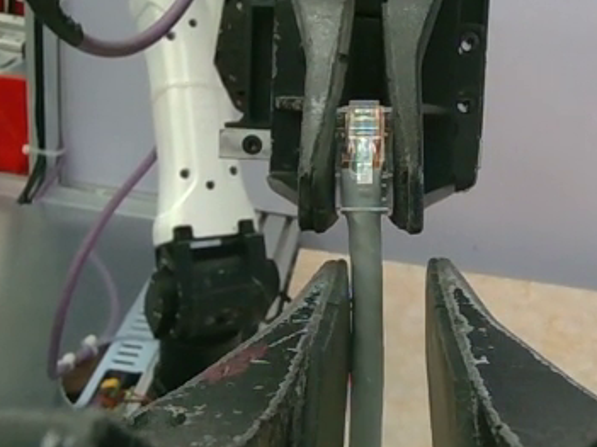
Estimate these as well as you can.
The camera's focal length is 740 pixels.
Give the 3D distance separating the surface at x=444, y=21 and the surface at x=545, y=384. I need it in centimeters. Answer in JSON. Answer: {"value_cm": 14.2}
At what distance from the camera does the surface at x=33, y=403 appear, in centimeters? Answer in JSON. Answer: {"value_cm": 60.1}
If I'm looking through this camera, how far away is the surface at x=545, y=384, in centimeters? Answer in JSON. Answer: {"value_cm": 8.4}
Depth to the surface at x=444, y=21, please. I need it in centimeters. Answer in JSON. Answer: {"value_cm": 20.3}
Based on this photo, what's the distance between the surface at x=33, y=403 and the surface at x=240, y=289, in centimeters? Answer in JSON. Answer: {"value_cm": 19.0}
